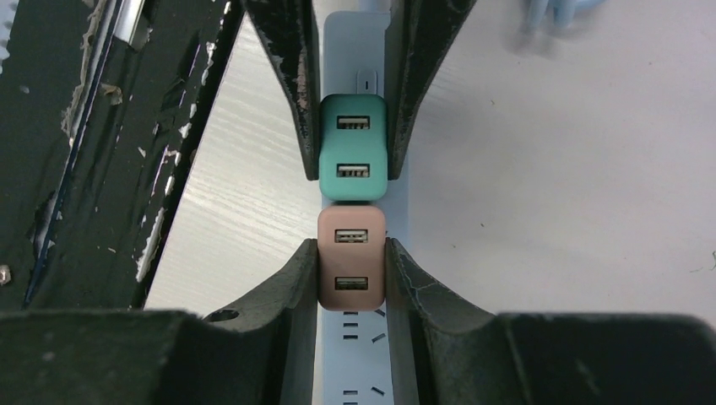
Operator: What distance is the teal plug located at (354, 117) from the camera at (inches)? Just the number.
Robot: 5.3
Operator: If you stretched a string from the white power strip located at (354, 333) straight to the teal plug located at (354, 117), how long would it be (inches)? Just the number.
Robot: 4.5
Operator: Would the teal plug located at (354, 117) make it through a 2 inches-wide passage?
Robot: yes
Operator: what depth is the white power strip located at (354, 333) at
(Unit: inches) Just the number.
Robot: 7.5
